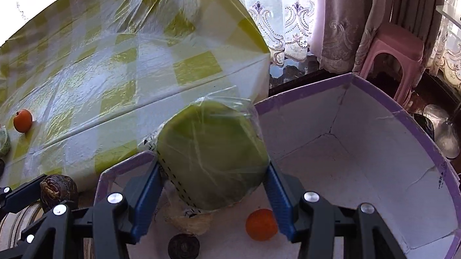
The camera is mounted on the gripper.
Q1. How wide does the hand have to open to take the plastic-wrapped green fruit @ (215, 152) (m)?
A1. The plastic-wrapped green fruit @ (215, 152): about 0.054 metres.

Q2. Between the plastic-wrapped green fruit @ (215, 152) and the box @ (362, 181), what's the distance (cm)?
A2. It's about 24.4 centimetres.

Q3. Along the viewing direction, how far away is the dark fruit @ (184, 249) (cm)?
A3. It's about 18.7 centimetres away.

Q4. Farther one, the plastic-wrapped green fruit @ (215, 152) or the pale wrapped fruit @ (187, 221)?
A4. The pale wrapped fruit is deeper.

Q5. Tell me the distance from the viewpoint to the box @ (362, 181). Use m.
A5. Close to 0.209 metres.

